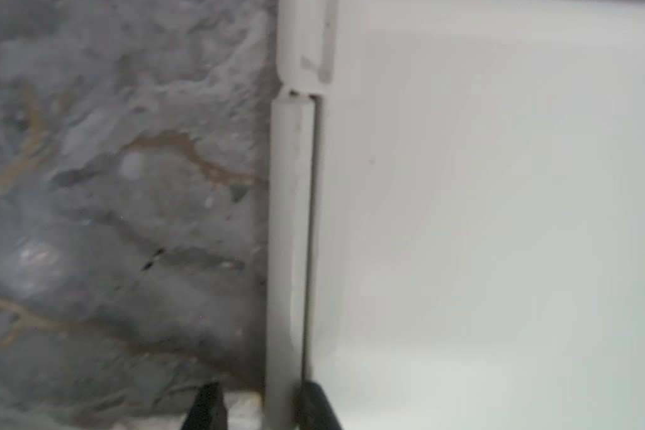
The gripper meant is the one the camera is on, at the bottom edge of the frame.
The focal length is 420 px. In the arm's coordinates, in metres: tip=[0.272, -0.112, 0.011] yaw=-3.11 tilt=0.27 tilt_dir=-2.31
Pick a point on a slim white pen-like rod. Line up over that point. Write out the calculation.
Slim white pen-like rod: pixel (287, 237)
Spot straight below the gripper: (260, 399)
Gap right in the image ≈ 0.006 m
Gap up in the image ≈ 0.038 m
Image right, in the arm's axes = (cos(yaw), sin(yaw)) = (cos(-3.11), sin(-3.11)) = (-1.000, -0.032)
Image up, in the arm's axes = (-sin(yaw), cos(yaw)) = (0.032, -1.000)
Move = gap right · image right + gap up · image up = 0.006 · (-1.000, -0.032) + 0.038 · (0.032, -1.000) = (-0.005, -0.038) m
Target = tip + move = (0.272, -0.112) + (-0.005, -0.038) = (0.267, -0.150) m
Length of the move = √((-0.005)² + (-0.038)²) = 0.038 m
Lined up already (within 0.02 m)? 0.038 ≥ 0.02, so no
